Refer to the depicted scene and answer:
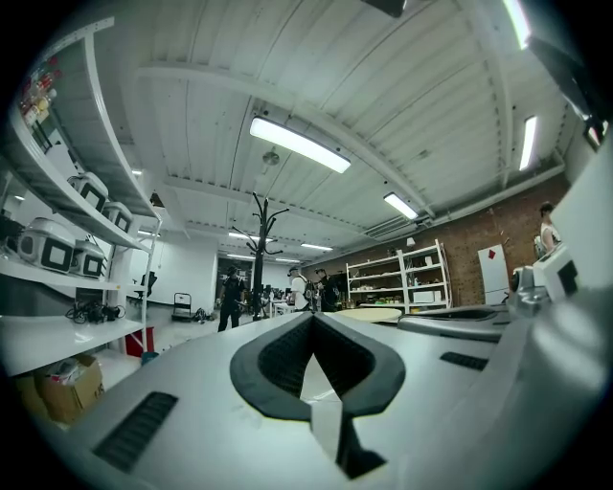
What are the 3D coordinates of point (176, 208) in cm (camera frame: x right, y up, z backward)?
(-310.5, 86.3, -265.0)

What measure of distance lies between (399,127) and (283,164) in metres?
1.657

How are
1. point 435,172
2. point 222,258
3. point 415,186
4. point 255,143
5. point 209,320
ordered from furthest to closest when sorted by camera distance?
point 222,258 > point 209,320 > point 415,186 > point 435,172 > point 255,143

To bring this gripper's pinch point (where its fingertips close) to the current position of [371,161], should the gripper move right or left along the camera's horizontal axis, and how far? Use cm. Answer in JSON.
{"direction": "right", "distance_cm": 80.1}

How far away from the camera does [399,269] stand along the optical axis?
364.2 cm

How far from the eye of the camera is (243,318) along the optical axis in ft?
14.833

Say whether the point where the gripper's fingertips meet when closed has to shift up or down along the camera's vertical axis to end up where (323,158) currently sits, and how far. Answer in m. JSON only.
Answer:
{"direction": "up", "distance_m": 1.023}

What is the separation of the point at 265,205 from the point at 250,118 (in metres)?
1.249

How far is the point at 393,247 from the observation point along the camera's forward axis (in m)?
4.019

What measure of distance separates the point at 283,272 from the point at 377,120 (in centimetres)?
509.2

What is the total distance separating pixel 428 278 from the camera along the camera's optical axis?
3.060m

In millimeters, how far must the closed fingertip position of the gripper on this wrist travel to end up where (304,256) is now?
5581

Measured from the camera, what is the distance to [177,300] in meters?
3.369

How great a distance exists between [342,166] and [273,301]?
4.153 metres

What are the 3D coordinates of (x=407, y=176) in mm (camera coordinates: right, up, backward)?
(1695, 1180, -2082)

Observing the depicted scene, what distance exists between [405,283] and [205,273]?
19.495 feet

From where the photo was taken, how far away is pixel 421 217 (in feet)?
10.175

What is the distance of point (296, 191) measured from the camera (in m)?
2.643

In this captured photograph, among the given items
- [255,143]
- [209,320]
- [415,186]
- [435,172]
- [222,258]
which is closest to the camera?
[255,143]

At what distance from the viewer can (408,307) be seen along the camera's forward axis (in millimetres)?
2916

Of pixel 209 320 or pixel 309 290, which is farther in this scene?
pixel 209 320

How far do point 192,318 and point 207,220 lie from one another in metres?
3.011

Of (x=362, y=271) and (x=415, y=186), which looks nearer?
(x=415, y=186)

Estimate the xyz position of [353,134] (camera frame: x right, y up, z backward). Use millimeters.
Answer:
(528, 1305, -1426)

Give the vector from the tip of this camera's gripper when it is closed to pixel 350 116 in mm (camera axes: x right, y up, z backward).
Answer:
(448, 1488, -1157)

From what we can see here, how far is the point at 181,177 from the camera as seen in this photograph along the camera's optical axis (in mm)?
1969

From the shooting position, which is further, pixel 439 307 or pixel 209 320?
pixel 209 320
